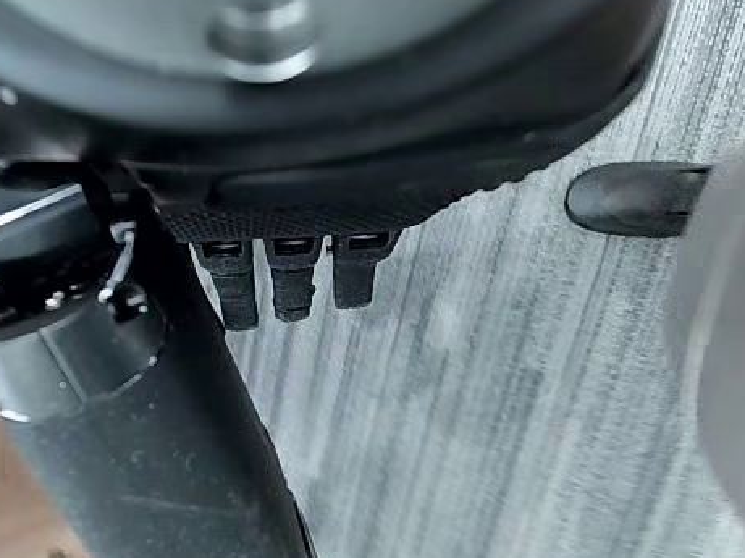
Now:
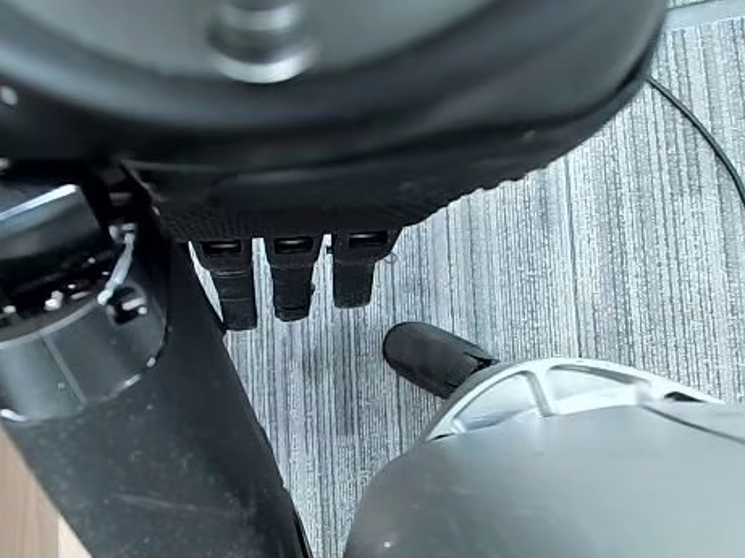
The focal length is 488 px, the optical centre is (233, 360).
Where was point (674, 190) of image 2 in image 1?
out of view
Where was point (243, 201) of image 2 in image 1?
on the gripper
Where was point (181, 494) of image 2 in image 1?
on the gripper
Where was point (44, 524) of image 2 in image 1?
hidden
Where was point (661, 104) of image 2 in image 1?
out of view
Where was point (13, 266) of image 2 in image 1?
on the gripper
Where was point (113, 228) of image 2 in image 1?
on the gripper
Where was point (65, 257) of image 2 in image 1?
on the gripper
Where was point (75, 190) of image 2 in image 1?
on the gripper
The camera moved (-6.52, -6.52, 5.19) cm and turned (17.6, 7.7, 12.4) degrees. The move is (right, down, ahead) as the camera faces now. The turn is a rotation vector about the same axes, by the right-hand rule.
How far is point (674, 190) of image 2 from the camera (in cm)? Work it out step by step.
Match in image 1: out of view, so can't triangulate
Estimated depth ≈ 49.4 cm
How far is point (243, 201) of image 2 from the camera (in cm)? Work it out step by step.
Match in image 1: it moves with the camera, so can't triangulate
Estimated depth ≈ 6.2 cm
